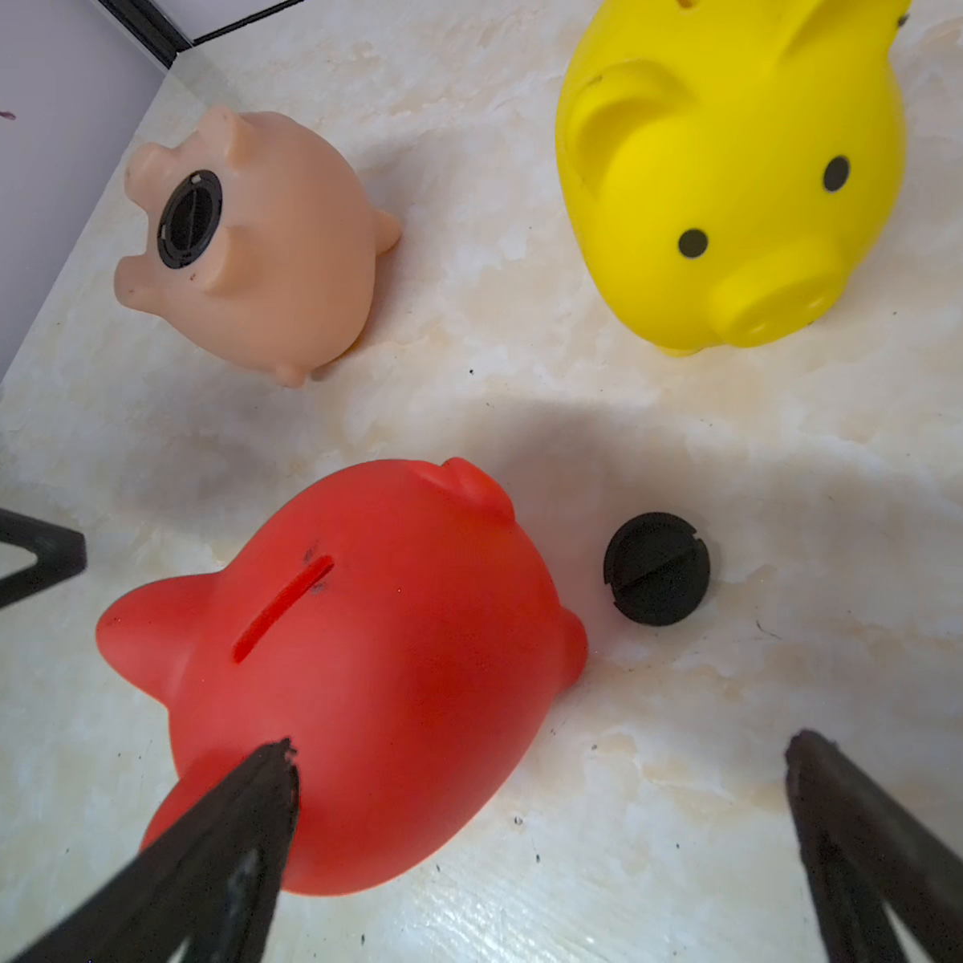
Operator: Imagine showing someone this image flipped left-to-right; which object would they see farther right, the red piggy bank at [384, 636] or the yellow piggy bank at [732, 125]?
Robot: the red piggy bank
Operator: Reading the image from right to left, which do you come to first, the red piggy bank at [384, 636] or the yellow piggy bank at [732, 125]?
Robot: the yellow piggy bank
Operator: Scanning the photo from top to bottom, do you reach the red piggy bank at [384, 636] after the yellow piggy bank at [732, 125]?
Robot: yes
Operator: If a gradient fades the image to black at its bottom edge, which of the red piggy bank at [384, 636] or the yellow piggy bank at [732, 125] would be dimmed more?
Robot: the red piggy bank
